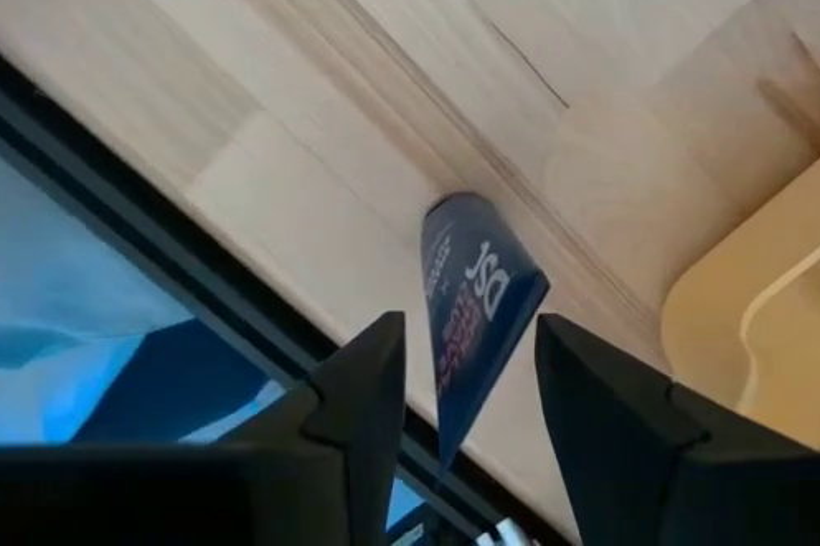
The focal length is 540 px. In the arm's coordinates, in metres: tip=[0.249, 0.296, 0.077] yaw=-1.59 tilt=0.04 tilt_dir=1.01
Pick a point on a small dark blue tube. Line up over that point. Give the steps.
Small dark blue tube: at (474, 314)
Where the gripper would land: (478, 337)
Error right in the picture ≈ -0.001 m
Error up in the picture ≈ 0.002 m
Picture right, in the arm's axes = (cos(yaw), sin(yaw)) = (cos(-1.59), sin(-1.59)) = (-0.019, -1.000)
Picture up, in the arm's axes = (-sin(yaw), cos(yaw)) = (1.000, -0.019)
Move = error right * picture right + error up * picture up = -0.001 * (-0.019, -1.000) + 0.002 * (1.000, -0.019) = (0.002, 0.001) m
Goal = tip + move = (0.249, 0.296) + (0.002, 0.001) = (0.251, 0.297) m
Distance to move = sqrt(0.002^2 + 0.001^2) = 0.002 m
Already lined up (within 0.02 m)? 0.002 < 0.02, so yes
